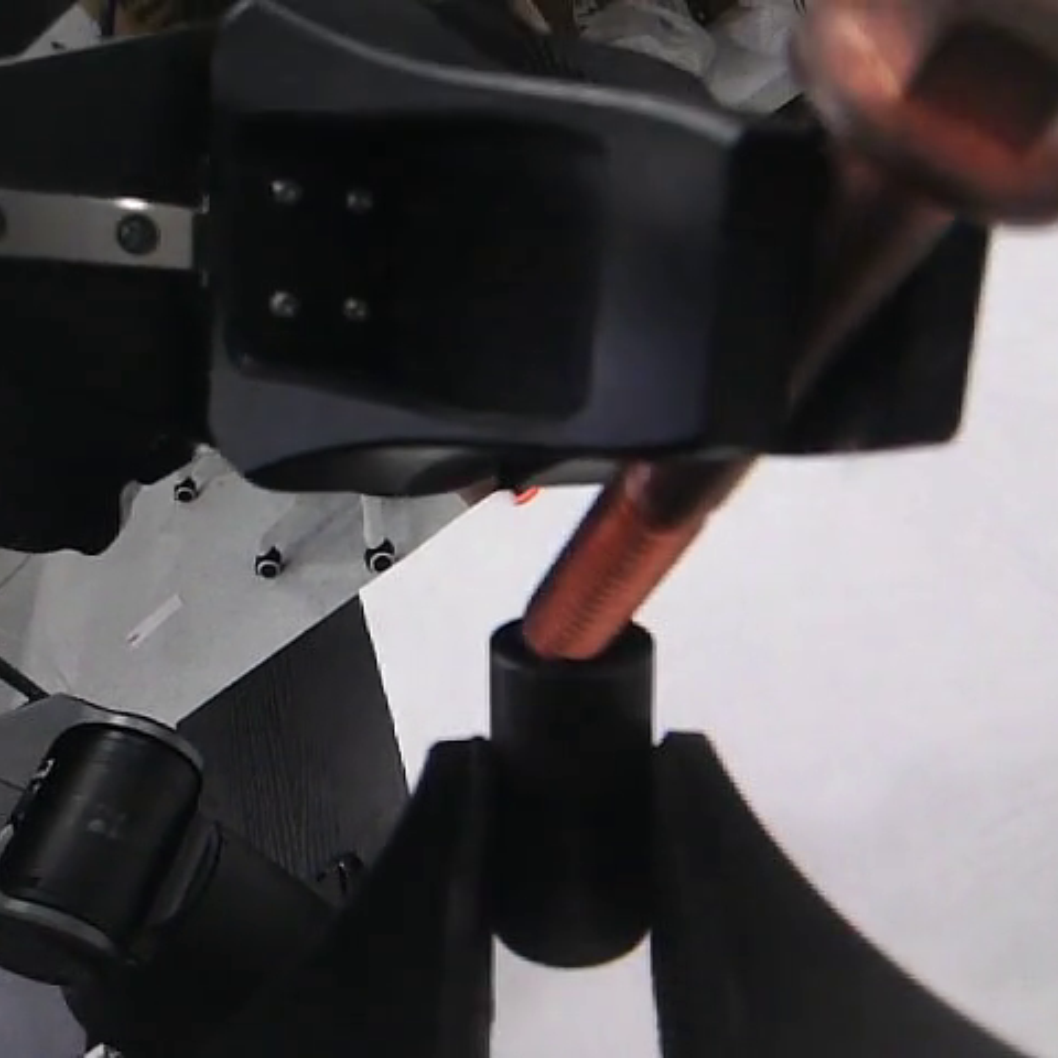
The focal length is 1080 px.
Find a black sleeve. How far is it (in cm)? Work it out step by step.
Location: (571, 706)
Endpoints: (569, 966), (572, 660)
Apparent size = √((572 − 569)² + (966 − 660)²) = 306 px
Real size ≈ 3.1 cm
Distance = focal length × real size / apparent size = 1080 × 3.1 / 306 = 10.9 cm
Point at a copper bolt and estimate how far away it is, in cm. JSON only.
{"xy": [640, 552], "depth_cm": 9.7}
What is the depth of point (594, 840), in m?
0.107
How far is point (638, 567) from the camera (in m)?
0.098
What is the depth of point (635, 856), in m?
0.109
